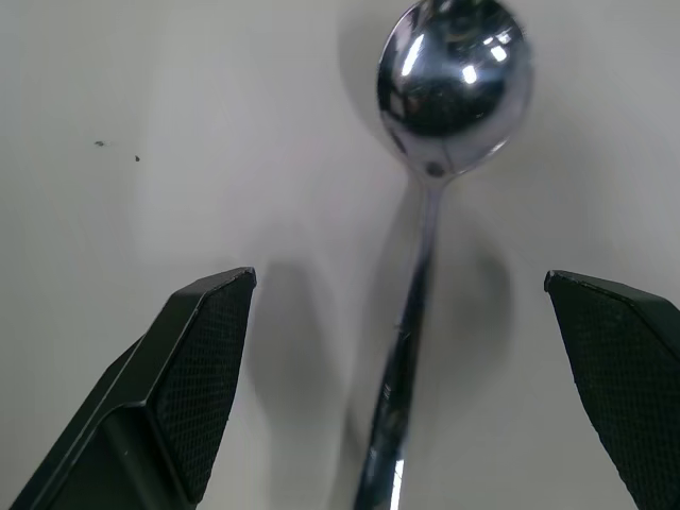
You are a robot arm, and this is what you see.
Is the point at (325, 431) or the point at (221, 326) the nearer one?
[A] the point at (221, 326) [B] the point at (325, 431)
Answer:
A
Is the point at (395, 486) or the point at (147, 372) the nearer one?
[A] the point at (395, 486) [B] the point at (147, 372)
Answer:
B
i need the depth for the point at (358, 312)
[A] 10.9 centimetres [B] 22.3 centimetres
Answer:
A
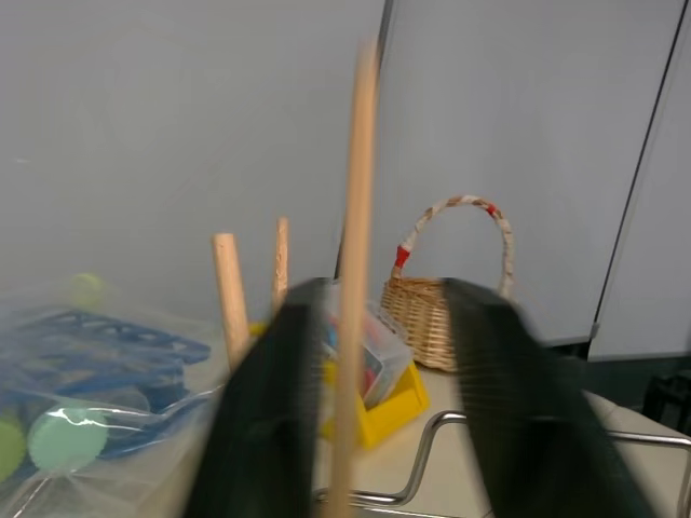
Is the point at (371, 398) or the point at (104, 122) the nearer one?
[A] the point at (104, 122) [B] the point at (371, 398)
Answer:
B
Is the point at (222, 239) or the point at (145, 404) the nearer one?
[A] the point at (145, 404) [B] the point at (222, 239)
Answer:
B
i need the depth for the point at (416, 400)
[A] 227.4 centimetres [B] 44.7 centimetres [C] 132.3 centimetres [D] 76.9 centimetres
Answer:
B
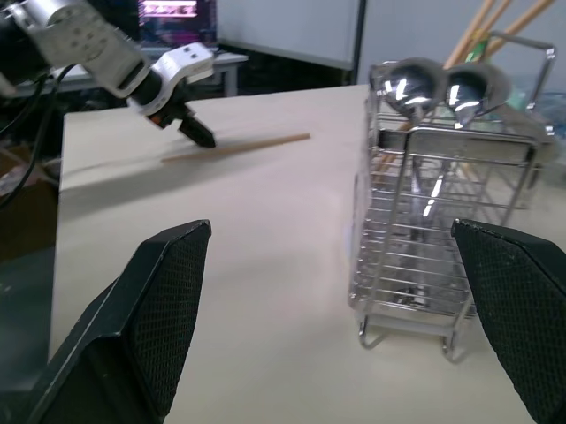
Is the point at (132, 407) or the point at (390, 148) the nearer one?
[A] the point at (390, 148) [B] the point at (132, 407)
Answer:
B
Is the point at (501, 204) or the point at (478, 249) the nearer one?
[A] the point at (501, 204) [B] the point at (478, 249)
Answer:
B
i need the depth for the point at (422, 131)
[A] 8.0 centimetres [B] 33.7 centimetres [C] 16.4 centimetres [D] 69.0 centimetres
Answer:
C
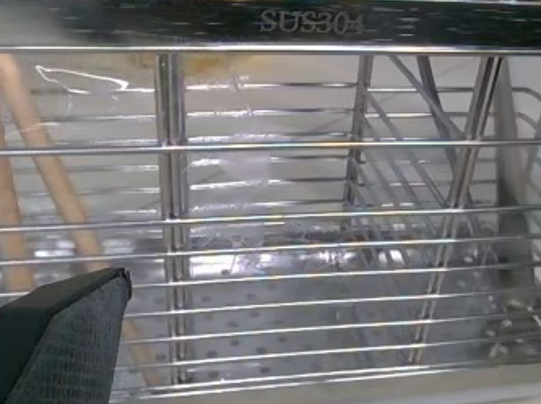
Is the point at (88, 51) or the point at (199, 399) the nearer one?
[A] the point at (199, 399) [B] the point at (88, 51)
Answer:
B
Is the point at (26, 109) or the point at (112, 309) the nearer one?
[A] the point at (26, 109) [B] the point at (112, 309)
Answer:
B
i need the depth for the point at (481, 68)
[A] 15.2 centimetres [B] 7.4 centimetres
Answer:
A
